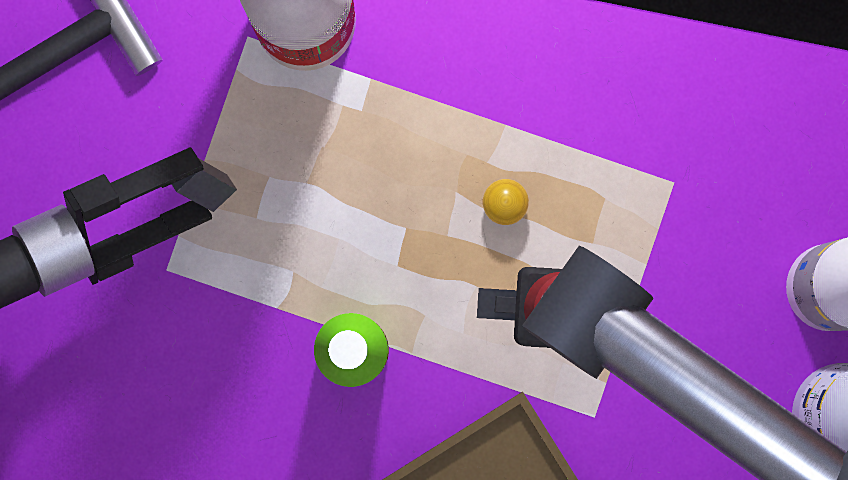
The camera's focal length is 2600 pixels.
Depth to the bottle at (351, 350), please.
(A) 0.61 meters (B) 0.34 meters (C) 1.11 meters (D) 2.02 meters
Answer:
D
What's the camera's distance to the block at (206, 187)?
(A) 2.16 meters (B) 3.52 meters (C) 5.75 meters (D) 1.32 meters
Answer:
A
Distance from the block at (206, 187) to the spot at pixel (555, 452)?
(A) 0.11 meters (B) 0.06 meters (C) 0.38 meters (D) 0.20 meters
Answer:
C
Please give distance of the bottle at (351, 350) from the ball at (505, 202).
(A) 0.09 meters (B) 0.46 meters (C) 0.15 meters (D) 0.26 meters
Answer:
D
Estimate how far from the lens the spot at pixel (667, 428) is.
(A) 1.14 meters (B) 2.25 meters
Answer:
B
